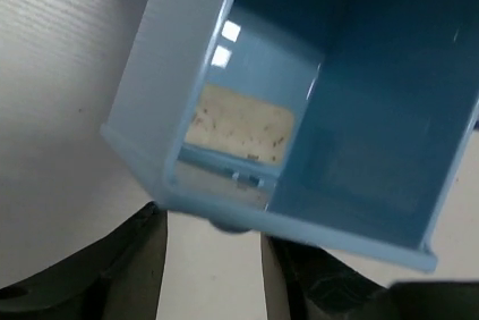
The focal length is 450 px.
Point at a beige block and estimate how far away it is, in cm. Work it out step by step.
Location: (239, 125)
Endpoints: (232, 153), (251, 97)
Apparent size = sqrt((251 - 232)**2 + (153 - 97)**2) = 59 px
Physical size ~ 2.0 cm
Distance from the camera = focal length * physical size / apparent size = 450 * 2.0 / 59 = 15.3 cm
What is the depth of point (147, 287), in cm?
11.7
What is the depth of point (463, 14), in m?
0.12
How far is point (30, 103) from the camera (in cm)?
20.9
